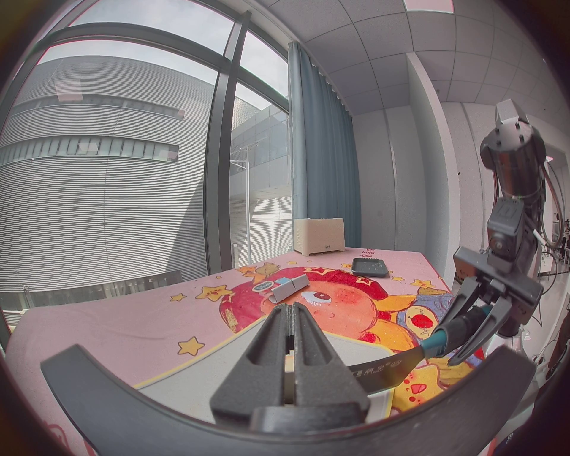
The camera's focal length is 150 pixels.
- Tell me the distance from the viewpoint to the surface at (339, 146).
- ~172.9 cm.
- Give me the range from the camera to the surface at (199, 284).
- ~35.0 cm.
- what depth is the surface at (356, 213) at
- ~227.5 cm.
